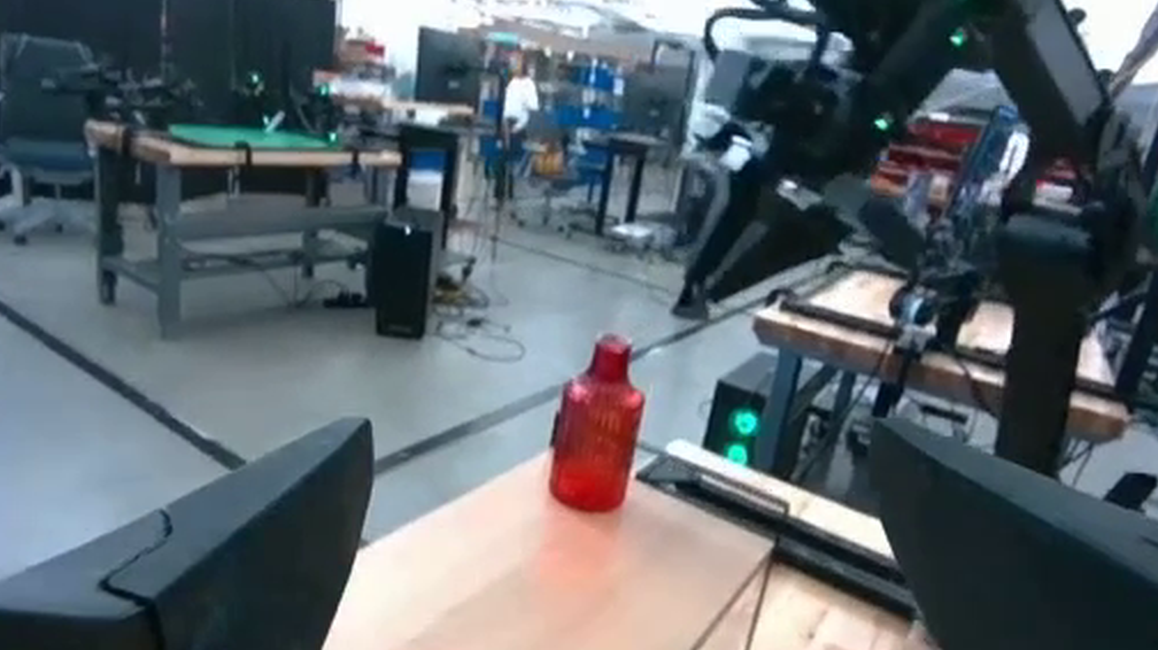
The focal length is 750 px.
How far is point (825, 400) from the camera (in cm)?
268.2
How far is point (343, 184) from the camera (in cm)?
397.1
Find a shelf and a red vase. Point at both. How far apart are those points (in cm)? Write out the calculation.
Shelf: pixel (538, 591), depth ≈ 45.2 cm
Red vase: pixel (596, 430), depth ≈ 52.8 cm
Gap in the image plane ≈ 9.5 cm
Depth gap = 52.8 − 45.2 = 7.6 cm
Straight-line distance = √(gap in the image plane² + depth gap²) = √(9.5² + 7.6²) = 12.2 cm
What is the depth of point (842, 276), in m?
2.40
